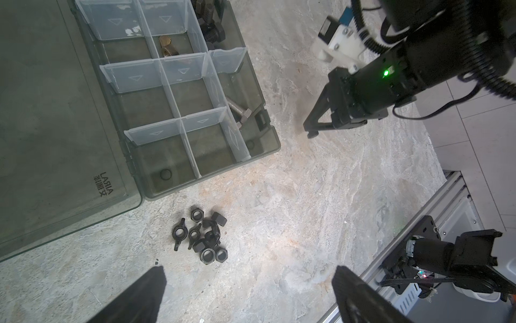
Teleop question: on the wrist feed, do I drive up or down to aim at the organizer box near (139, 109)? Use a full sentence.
In the gripper's camera frame, the direction toward the organizer box near (139, 109) is up.

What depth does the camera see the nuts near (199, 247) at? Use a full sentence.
Measured from the camera, the nuts near (199, 247) is 9.8 inches away.

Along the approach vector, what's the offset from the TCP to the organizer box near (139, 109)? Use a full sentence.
To be level with the organizer box near (139, 109), the gripper must still advance 8.2 inches.

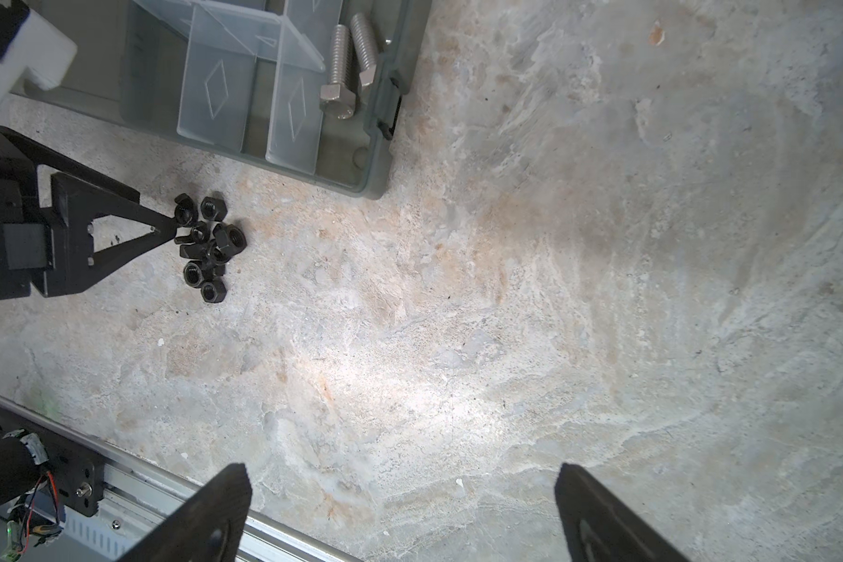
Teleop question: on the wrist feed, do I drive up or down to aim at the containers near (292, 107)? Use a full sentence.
In the gripper's camera frame, the direction toward the containers near (292, 107) is up.

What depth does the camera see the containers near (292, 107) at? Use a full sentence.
Measured from the camera, the containers near (292, 107) is 7.8 inches away.

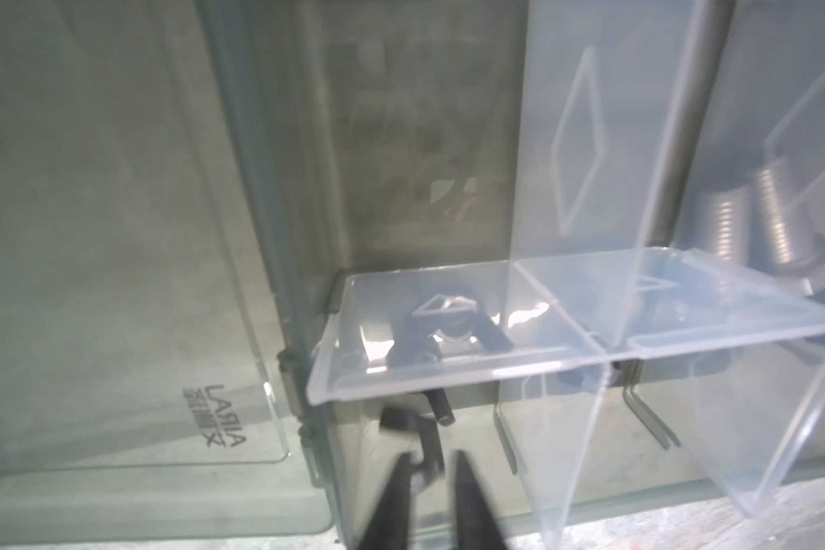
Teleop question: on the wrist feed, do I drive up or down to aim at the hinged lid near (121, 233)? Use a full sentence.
In the gripper's camera frame, the direction toward the hinged lid near (121, 233) is up.

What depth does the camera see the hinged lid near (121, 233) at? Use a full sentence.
Measured from the camera, the hinged lid near (121, 233) is 3.8 inches away.

